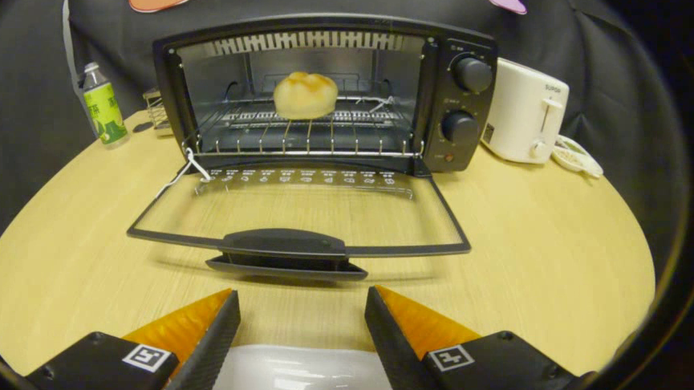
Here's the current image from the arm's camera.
<question>is the camera less than 360 mm away from the surface at (149,270)
A) No
B) Yes</question>
<answer>B)</answer>
<question>is the camera less than 100 mm away from the green-labelled bottle near (103,104)
A) No
B) Yes</question>
<answer>A)</answer>
<question>is the camera less than 90 mm away from the surface at (325,31)
A) Yes
B) No</question>
<answer>B)</answer>
<question>is the camera less than 300 mm away from the surface at (255,227)
A) Yes
B) No</question>
<answer>A)</answer>
<question>is the camera less than 460 mm away from the surface at (523,224)
A) No
B) Yes</question>
<answer>B)</answer>
<question>is the camera less than 200 mm away from the surface at (292,380)
A) No
B) Yes</question>
<answer>B)</answer>
<question>Check whether the distance from the camera to the surface at (377,196) exceeds 100 mm.
A) Yes
B) No</question>
<answer>A)</answer>
<question>I'd like the distance from the camera to the surface at (356,293).
A) 757 mm
B) 89 mm
C) 371 mm
D) 182 mm</question>
<answer>D)</answer>
